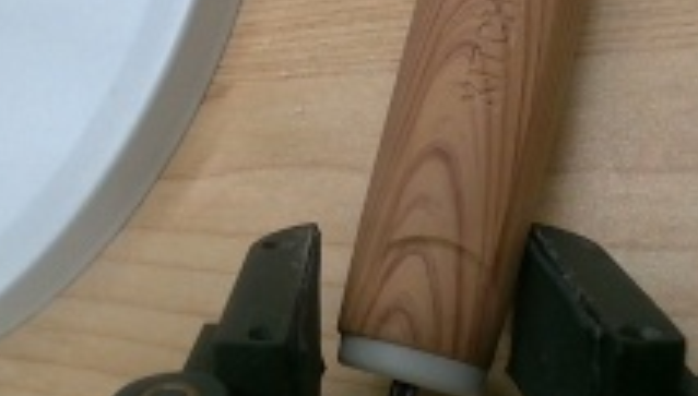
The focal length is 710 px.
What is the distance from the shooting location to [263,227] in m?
0.130

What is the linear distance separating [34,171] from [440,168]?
89mm

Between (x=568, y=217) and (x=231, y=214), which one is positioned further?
(x=231, y=214)

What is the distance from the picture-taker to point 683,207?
10.2 cm

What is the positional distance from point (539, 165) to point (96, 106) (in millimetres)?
86

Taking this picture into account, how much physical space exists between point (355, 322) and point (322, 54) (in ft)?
0.199

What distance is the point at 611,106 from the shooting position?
10.9 centimetres

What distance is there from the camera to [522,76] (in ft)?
0.306

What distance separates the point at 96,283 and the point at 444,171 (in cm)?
8.5

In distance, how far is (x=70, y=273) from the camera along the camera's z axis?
0.143 metres

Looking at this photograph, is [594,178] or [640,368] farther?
[594,178]

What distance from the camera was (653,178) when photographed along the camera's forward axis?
105 mm

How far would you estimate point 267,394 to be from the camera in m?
0.071

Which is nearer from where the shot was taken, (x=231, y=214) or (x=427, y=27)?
(x=427, y=27)

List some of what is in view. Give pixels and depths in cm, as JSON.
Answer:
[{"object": "wooden handle", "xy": [480, 99], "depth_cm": 9.2}]

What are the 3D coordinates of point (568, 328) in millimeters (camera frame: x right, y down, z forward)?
(23, 14, 73)

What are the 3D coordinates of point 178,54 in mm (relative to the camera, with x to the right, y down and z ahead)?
(-31, -26, 134)

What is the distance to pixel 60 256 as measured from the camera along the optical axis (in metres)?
0.139
